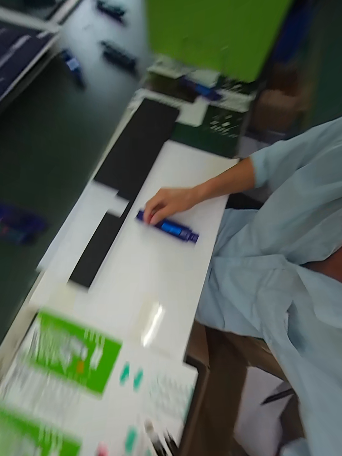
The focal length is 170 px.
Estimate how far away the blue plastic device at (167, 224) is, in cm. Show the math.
Edge pixels: (137, 212), (197, 239)
Physical size ≈ 16.9 cm
Size in the image = sqrt((197 - 137)^2 + (239 - 212)^2) = 66 px
Depth = focal length * physical size / size in the image = 170 * 16.9 / 66 = 43.5 cm
